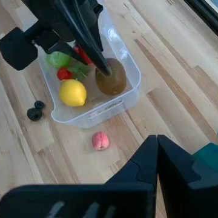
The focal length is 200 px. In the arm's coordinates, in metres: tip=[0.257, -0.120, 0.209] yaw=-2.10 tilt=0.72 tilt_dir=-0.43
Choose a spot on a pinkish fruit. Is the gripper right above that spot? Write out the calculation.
Pinkish fruit: at (100, 140)
Going straight down, the gripper lands at: (157, 169)
Offset right in the image ≈ -0.093 m
Offset up in the image ≈ 0.046 m
Image right, in the arm's axes = (cos(yaw), sin(yaw)) = (cos(-2.10), sin(-2.10)) = (-0.505, -0.863)
Image up, in the arm's axes = (-sin(yaw), cos(yaw)) = (0.863, -0.505)
Move = offset right · image right + offset up · image up = -0.093 · (-0.505, -0.863) + 0.046 · (0.863, -0.505) = (0.087, 0.057) m
New position = tip + move = (0.257, -0.120) + (0.087, 0.057) = (0.344, -0.063) m
Length of the move = √(0.087² + 0.057²) = 0.104 m
Lined up (within 0.02 m)? 0.104 ≥ 0.02, so no
